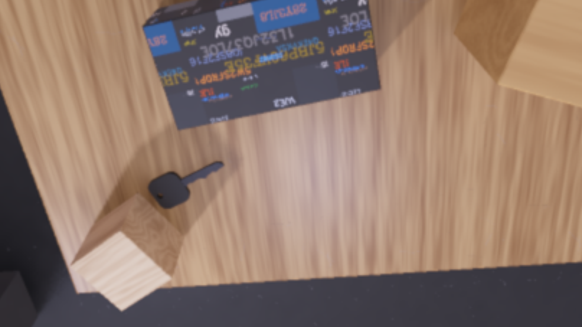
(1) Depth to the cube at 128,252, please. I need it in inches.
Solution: 13.8
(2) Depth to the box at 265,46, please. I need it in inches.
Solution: 11.6
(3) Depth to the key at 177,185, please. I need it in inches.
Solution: 14.8
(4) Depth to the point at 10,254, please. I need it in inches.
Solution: 60.0
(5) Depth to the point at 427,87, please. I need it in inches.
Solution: 13.6
